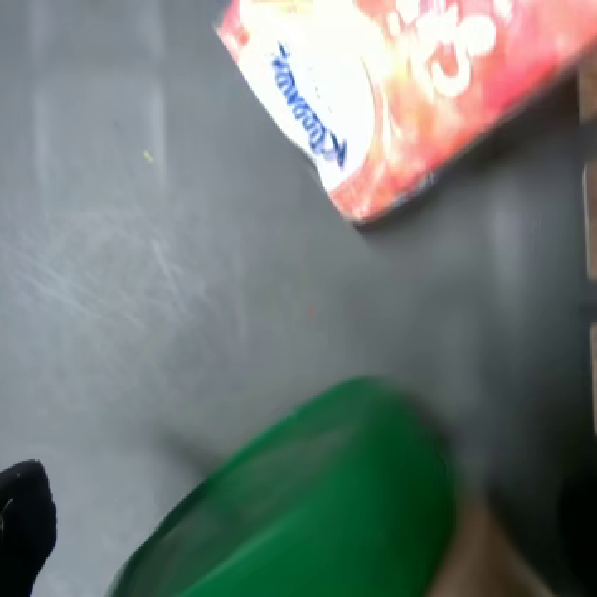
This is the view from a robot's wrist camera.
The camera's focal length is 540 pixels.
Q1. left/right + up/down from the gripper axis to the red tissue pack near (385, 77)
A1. 1.5 cm to the right, 6.5 cm up

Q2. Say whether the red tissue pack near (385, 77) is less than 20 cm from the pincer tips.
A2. Yes

